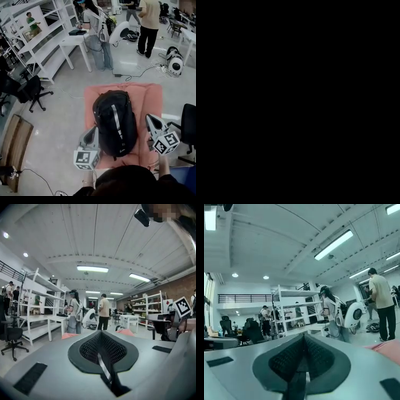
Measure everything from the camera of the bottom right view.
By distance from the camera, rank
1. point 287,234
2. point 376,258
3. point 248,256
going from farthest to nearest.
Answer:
1. point 376,258
2. point 248,256
3. point 287,234

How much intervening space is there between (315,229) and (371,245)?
7.526 feet

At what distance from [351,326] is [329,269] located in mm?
2992

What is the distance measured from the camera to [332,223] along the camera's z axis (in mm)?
1240

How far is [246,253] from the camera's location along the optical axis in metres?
1.72

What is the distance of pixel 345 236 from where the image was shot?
130.4cm

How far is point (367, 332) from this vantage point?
1.94 metres

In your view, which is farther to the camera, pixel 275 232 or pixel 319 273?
pixel 319 273

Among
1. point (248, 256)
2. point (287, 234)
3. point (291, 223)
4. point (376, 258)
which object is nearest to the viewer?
point (291, 223)

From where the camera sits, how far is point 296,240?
1662 millimetres

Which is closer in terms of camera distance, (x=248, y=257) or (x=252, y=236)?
(x=252, y=236)

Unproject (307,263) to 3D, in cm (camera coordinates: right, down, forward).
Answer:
(18.5, -141.1, 270.8)

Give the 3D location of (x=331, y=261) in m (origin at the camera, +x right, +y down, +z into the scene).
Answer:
(1.137, -1.572, 2.777)

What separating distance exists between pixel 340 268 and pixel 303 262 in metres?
1.95

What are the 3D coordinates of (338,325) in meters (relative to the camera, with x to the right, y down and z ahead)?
(0.592, 0.380, 1.215)

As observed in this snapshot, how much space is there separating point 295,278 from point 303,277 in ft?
1.41

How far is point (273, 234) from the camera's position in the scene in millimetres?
1377

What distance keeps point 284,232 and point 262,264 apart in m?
1.31

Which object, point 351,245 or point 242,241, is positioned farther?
point 351,245

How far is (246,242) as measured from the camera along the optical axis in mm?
1376

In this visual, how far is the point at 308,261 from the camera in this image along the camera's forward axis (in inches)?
102.17

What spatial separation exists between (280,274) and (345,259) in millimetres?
2680

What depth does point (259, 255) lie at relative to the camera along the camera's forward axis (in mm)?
1936
